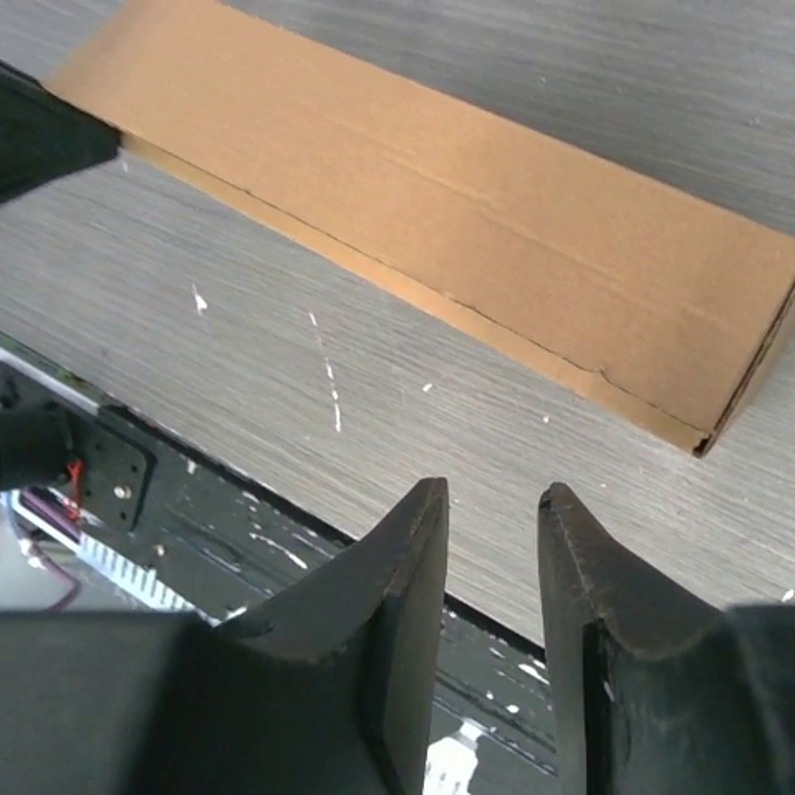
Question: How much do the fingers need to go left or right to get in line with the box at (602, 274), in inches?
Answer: Approximately 1.2 inches right.

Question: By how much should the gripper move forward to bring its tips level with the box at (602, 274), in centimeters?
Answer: About 7.1 centimeters, forward only.

